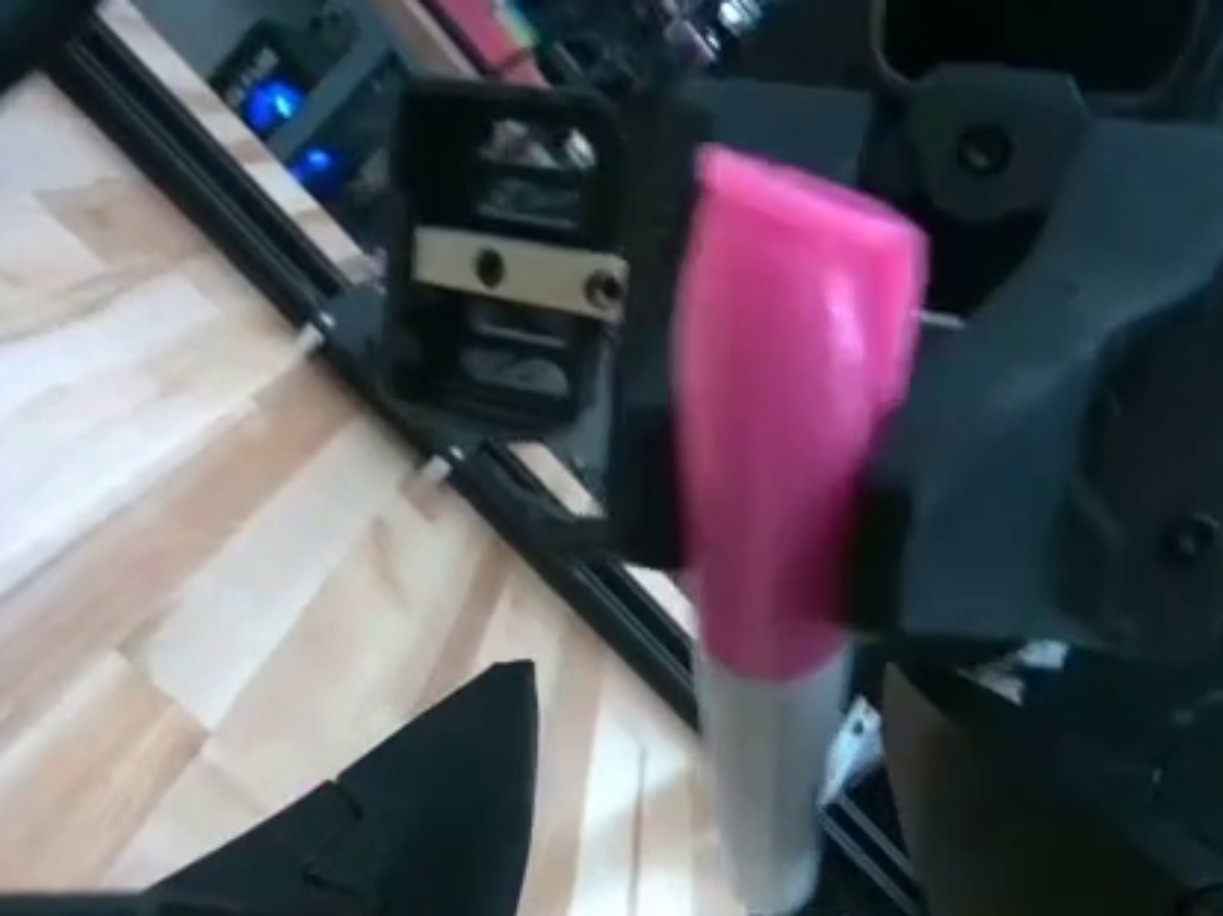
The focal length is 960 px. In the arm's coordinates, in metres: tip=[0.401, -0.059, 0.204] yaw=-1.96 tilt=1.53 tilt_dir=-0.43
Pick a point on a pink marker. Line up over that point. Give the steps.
Pink marker: at (807, 261)
Where the gripper would land: (720, 707)
Error right in the image ≈ -0.039 m (measured parallel to the ground, though from here the point appears right of the landing spot)
Error up in the image ≈ -0.037 m (measured parallel to the ground, though from here the point appears above the landing spot)
Image right, in the arm's axes = (cos(yaw), sin(yaw)) = (cos(-1.96), sin(-1.96)) = (-0.379, -0.925)
Image up, in the arm's axes = (-sin(yaw), cos(yaw)) = (0.925, -0.379)
Move = error right × image right + error up × image up = -0.039 × (-0.379, -0.925) + (-0.037) × (0.925, -0.379) = (-0.019, 0.050) m
Target = tip + move = (0.401, -0.059) + (-0.019, 0.050) = (0.382, -0.009) m
Distance to move = √((-0.019)² + 0.050²) = 0.053 m
Already lined up (within 0.02 m)? 0.053 ≥ 0.02, so no
